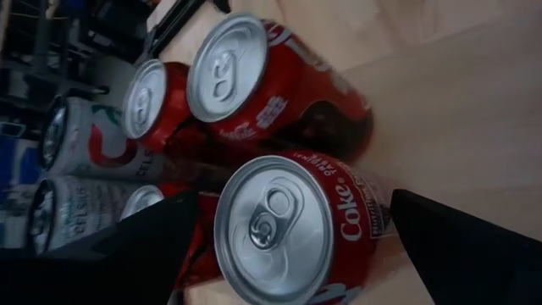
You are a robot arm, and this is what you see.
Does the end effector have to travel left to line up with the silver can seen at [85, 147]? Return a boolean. true
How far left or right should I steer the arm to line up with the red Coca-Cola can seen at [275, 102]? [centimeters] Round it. 1 left
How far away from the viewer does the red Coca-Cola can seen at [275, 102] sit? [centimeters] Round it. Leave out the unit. 12
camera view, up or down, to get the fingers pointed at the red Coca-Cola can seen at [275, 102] up
